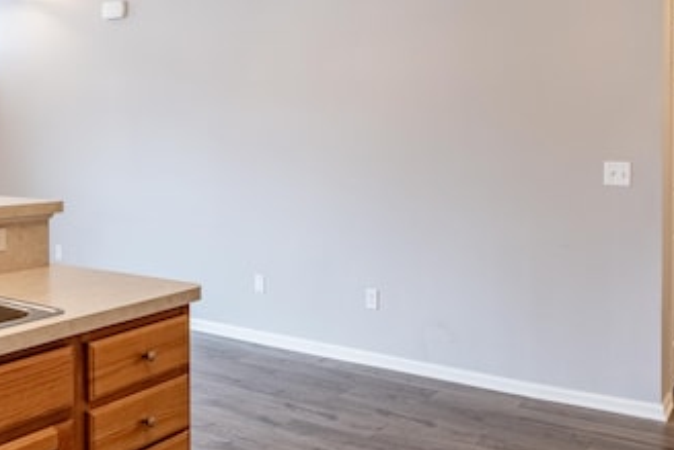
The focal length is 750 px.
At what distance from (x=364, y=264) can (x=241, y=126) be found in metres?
1.21

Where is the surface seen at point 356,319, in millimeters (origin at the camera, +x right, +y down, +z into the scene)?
(103, 545, 4433)

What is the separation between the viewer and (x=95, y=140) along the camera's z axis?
543cm

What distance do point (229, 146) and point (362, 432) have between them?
2.17 meters

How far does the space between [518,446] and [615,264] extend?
1.02 metres

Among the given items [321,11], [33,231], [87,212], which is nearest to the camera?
[33,231]

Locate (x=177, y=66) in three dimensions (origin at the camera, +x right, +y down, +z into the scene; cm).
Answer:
(-109, -108, 498)

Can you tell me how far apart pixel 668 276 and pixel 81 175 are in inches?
157

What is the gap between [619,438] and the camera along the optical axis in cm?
343

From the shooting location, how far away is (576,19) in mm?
3700

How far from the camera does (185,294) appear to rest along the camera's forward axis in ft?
6.64

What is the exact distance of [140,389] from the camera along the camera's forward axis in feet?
6.11

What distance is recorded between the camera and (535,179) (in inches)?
152

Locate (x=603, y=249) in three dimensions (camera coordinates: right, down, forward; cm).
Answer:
(127, 11, 373)

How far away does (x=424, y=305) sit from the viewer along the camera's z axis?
13.8 feet

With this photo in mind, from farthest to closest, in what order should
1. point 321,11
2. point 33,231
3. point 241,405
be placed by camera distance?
1. point 321,11
2. point 241,405
3. point 33,231

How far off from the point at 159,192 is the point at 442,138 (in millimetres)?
2115

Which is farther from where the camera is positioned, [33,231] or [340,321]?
[340,321]

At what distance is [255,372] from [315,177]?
1.19m

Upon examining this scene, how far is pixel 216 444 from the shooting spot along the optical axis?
10.5 ft

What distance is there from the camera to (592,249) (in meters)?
3.76

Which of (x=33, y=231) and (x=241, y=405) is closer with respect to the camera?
(x=33, y=231)
